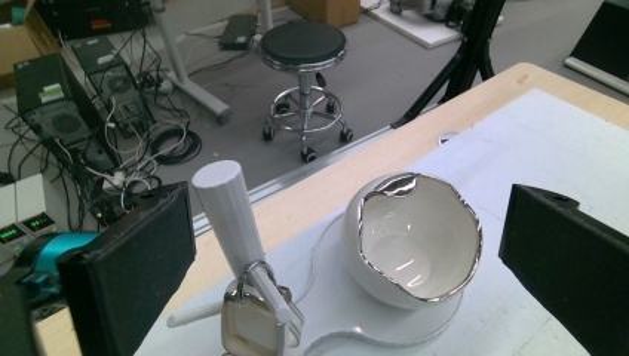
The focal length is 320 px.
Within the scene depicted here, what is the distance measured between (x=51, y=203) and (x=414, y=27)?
2.17 metres

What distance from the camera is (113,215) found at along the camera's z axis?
118.5cm

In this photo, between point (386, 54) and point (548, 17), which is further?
point (548, 17)

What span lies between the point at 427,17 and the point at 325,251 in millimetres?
2316

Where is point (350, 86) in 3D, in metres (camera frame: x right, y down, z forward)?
(0.198, -0.501, 1.766)

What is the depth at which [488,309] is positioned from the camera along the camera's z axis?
34.2 centimetres

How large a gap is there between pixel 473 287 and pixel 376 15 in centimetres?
231.6

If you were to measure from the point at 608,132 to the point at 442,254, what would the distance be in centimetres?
42.0

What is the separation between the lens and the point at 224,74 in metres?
1.86

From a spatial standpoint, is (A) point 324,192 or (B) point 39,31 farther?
(B) point 39,31

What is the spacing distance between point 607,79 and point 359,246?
217.4 centimetres

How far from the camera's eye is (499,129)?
1.753 ft

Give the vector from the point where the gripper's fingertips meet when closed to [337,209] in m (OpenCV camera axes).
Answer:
(0.021, 0.035, 0.323)

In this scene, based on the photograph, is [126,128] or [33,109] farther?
[126,128]

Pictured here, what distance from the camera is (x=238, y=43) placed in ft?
6.65

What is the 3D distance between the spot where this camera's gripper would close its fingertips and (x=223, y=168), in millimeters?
52

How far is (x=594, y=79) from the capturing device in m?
1.76

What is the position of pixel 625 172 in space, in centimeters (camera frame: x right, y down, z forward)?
(45.4, -0.8, 46.7)

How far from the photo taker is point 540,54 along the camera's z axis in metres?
1.94

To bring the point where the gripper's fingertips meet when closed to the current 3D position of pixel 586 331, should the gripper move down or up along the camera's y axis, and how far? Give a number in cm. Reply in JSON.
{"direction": "down", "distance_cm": 2.6}

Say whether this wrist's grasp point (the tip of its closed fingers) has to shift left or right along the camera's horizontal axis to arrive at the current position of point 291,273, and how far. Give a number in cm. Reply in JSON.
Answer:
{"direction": "left", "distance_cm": 3.6}

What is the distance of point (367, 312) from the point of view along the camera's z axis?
329mm

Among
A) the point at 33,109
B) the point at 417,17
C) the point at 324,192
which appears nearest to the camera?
the point at 324,192

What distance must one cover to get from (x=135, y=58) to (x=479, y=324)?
2297 millimetres

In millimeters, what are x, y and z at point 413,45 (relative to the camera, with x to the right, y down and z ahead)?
(634, -857, 2067)

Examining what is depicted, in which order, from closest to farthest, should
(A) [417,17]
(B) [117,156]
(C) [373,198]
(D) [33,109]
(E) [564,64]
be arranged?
(C) [373,198], (D) [33,109], (B) [117,156], (E) [564,64], (A) [417,17]

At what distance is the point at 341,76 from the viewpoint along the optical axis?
184.0 centimetres
